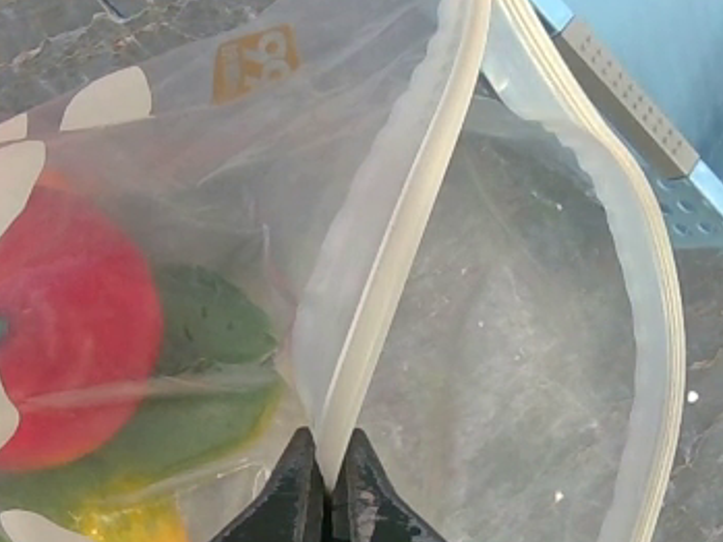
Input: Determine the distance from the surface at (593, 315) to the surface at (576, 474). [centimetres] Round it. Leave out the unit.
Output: 8
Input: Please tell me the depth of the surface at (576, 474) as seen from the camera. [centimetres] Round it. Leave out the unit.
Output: 40
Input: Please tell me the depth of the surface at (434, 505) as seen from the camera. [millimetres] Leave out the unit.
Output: 371
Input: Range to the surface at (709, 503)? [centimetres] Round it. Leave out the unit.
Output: 43
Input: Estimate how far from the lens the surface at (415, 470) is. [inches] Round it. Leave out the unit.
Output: 15
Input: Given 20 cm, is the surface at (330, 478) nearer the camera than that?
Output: Yes
